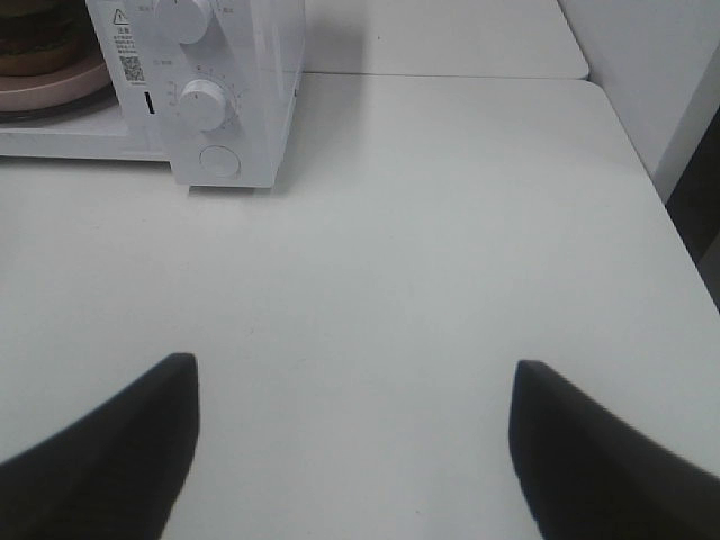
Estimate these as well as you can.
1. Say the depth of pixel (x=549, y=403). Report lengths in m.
0.106 m
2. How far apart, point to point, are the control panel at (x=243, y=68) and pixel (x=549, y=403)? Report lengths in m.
0.394 m
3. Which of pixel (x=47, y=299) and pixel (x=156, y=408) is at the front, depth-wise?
Pixel (x=156, y=408)
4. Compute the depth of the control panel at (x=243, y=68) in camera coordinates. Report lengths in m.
0.438 m
